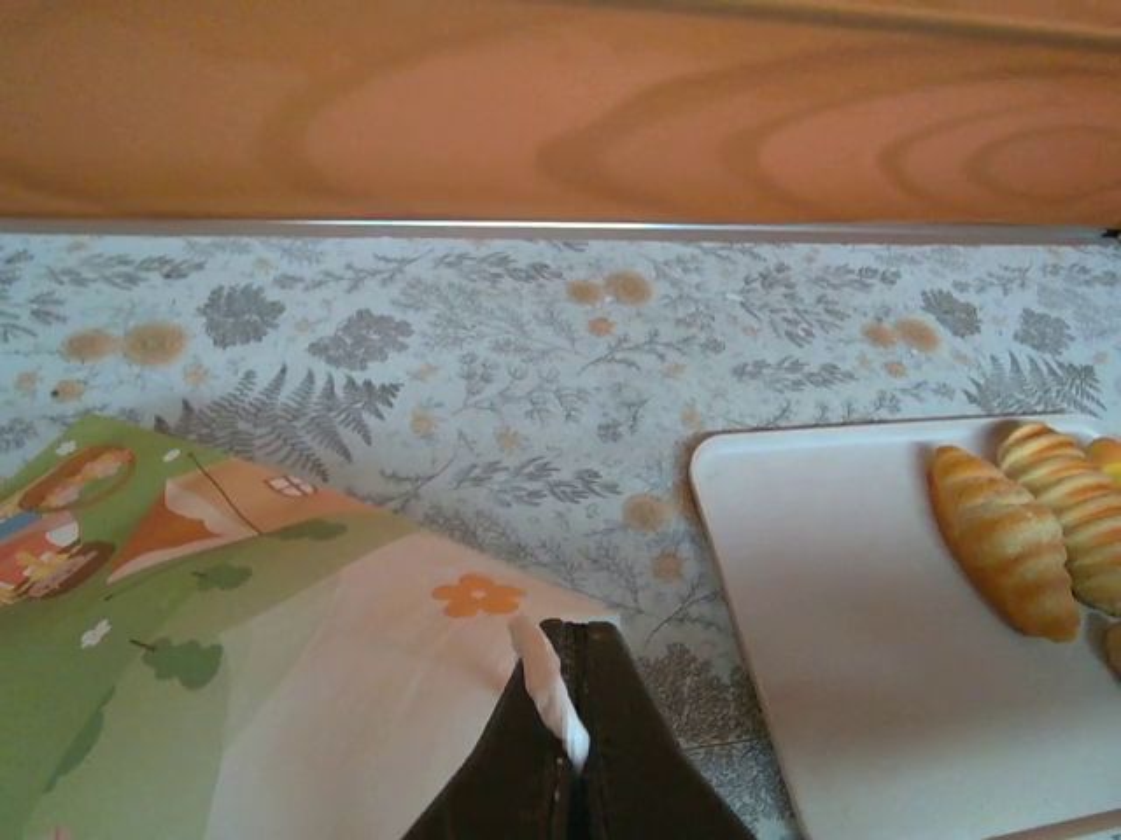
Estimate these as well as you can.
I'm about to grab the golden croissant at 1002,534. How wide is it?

Probably around 2.5in.

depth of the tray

The tray sits about 15.4in away.

